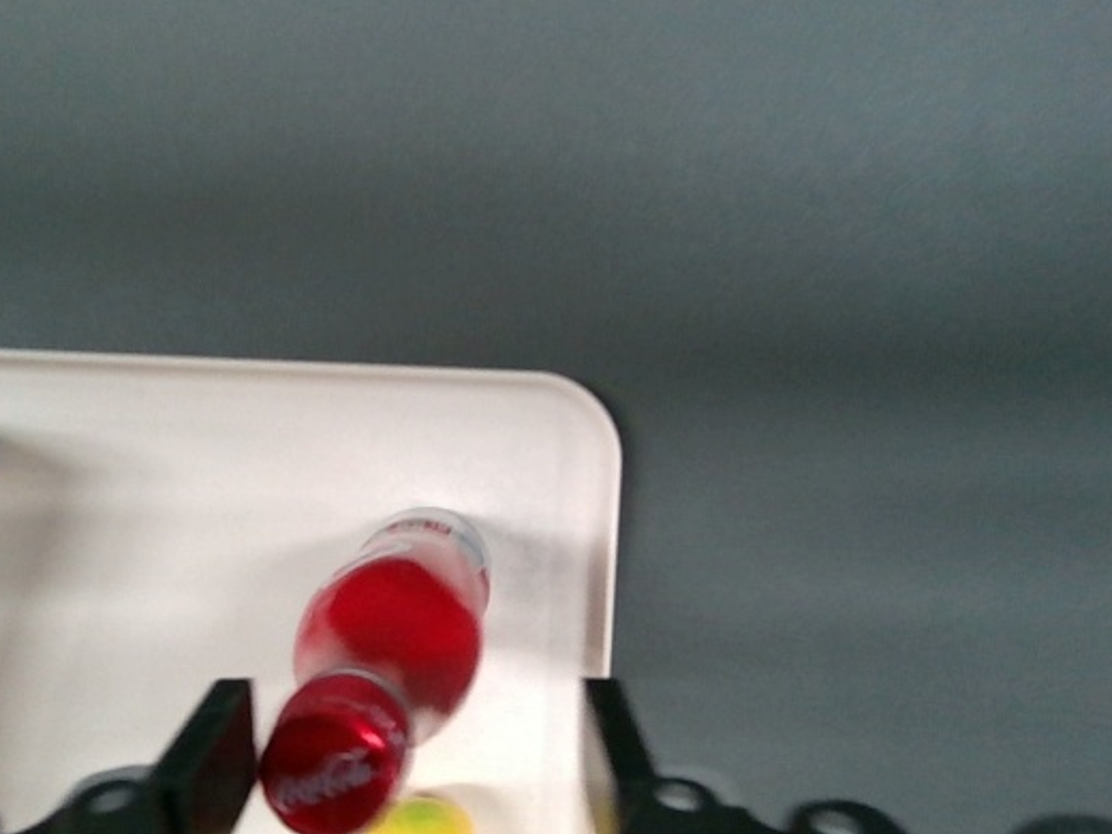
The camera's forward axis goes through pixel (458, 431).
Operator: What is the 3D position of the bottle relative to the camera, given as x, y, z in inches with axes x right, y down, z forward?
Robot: (-0.6, 1.9, 7.7)
